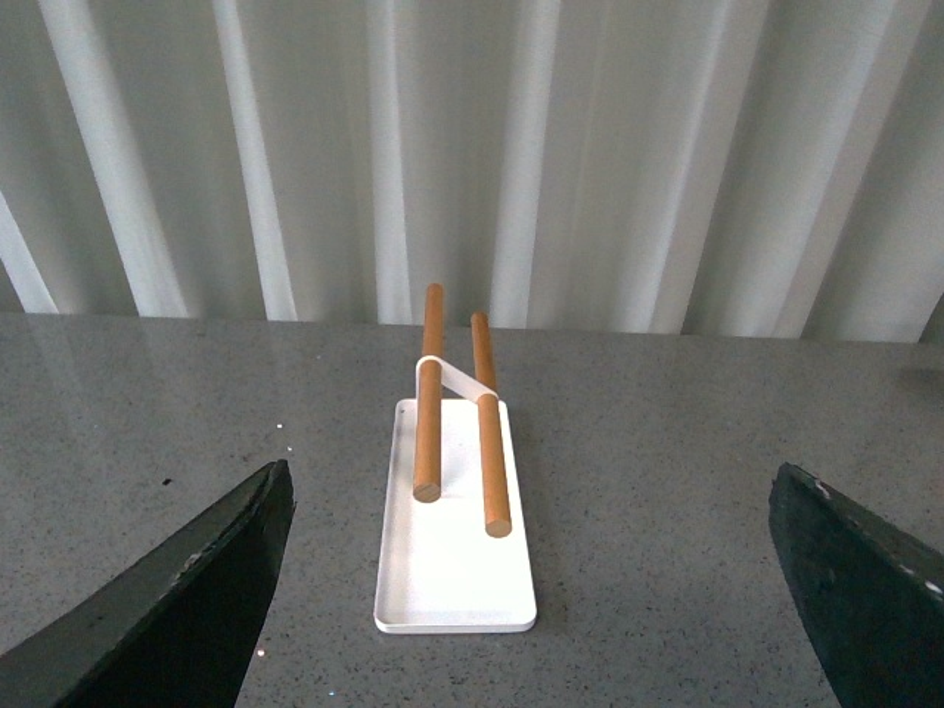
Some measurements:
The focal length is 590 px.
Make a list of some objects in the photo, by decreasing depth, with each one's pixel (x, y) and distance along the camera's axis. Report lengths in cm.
- white rectangular tray: [440, 571]; 41.6 cm
- brown wooden rod: [494, 481]; 33.9 cm
- brown wooden rod: [427, 483]; 30.1 cm

